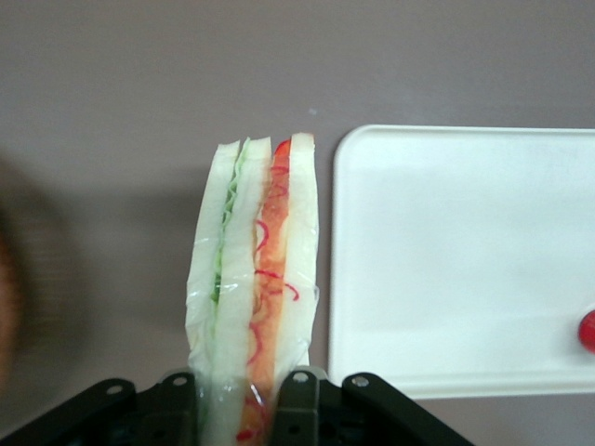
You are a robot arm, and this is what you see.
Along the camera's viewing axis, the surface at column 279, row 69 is 31.2 cm out.
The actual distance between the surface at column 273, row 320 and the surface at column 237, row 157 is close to 8.5 cm.
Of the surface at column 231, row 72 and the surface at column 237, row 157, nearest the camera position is the surface at column 237, row 157.
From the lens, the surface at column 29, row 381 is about 34.1 cm away.
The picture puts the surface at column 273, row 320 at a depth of 12.5 cm.
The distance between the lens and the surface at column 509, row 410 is 38.2 cm.
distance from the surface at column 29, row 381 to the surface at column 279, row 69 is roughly 37.2 cm
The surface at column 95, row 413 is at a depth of 9.6 cm.
